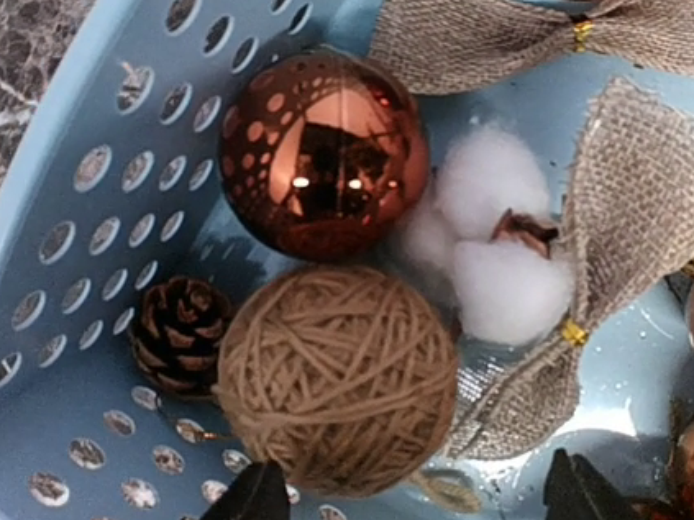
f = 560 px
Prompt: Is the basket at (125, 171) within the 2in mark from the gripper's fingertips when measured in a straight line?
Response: no

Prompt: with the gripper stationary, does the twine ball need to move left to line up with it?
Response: no

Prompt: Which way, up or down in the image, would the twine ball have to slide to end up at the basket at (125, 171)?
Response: up

